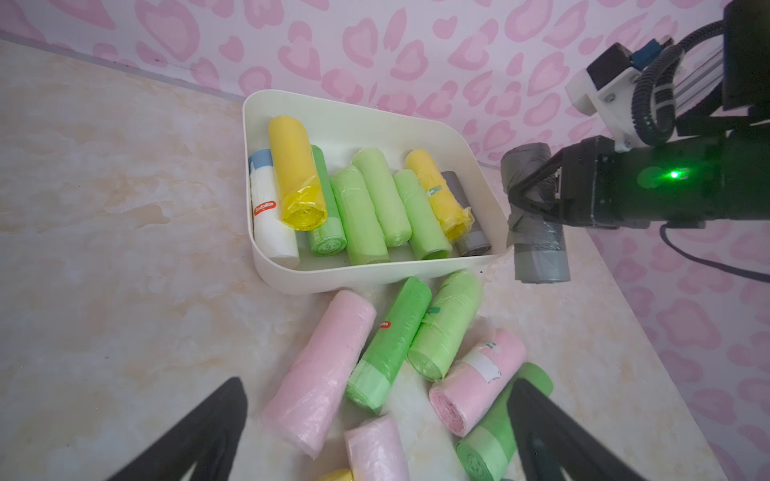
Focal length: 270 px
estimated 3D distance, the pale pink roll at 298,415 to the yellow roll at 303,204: 17.9 centimeters
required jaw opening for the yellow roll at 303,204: 4.5 centimeters
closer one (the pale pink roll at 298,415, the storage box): the pale pink roll
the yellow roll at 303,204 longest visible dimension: 13.3 centimeters
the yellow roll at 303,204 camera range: 27.9 centimeters
